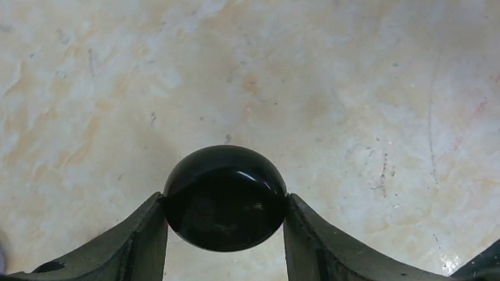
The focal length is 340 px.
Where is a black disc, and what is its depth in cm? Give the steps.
Pixel: (225, 193)
Opposite edges: (165, 198), (284, 198)
Apparent span = 284 - 165 = 119 px
True span ≈ 4.4 cm
Distance = focal length × true span / apparent span = 340 × 4.4 / 119 = 12.6 cm
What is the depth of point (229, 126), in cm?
24.0
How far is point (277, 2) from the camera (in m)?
0.232
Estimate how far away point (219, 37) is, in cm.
23.3
